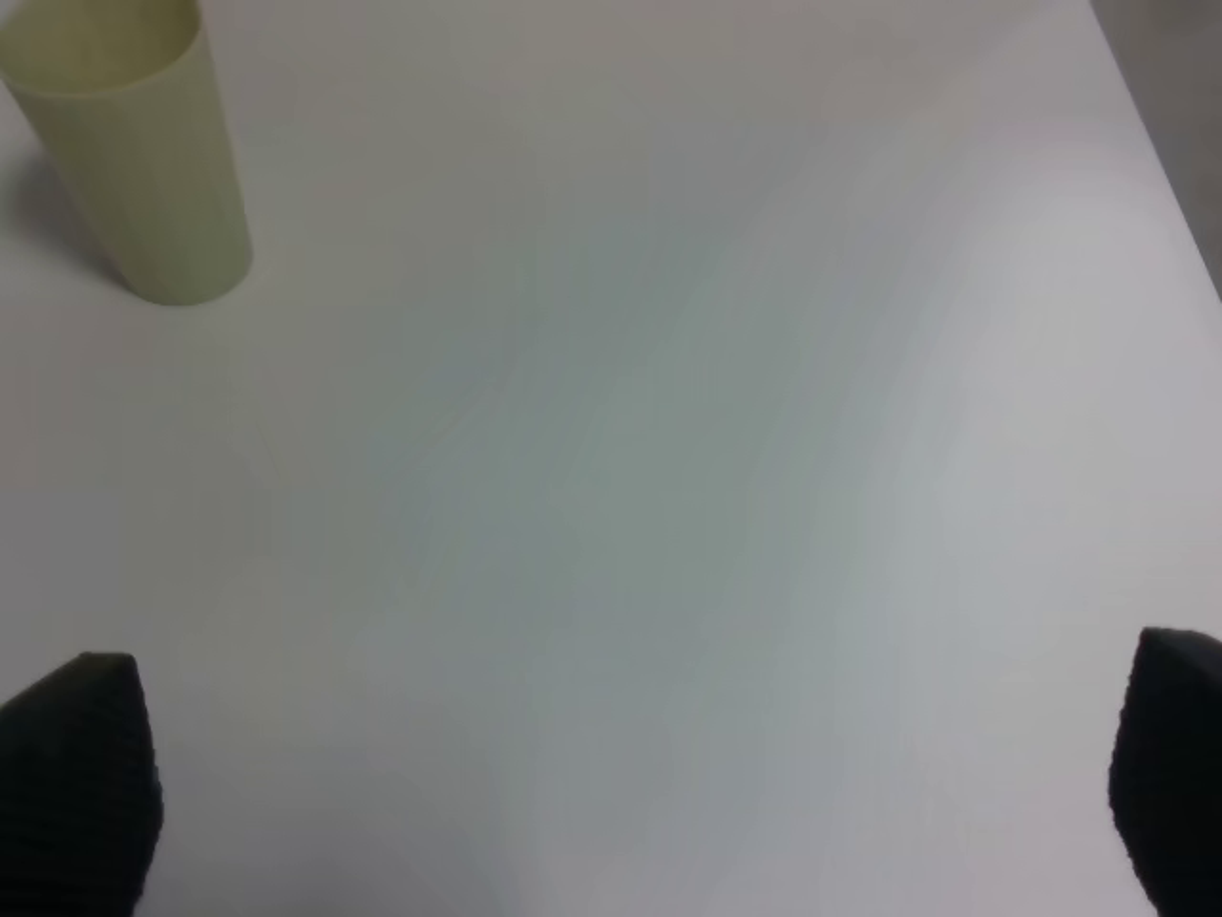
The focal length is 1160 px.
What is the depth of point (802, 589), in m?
0.42
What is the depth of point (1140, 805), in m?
0.12
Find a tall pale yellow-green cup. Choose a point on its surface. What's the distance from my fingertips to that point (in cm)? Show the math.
Where the fingertips would meet: pixel (638, 749), depth: about 12.0 cm
Tall pale yellow-green cup: pixel (159, 228), depth: about 43.1 cm
Forward = object depth - fingertip depth = 43.1 - 12.0 = 31.1 cm
Right of the fingertips: about -17.0 cm
Down from the fingertips: about -11.5 cm
Straight-line distance = sqrt(forward^2 + right^2 + down^2) = sqrt(31.1^2 + (-17.0)^2 + (-11.5)^2) = 37.3 cm
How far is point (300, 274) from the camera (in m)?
0.49
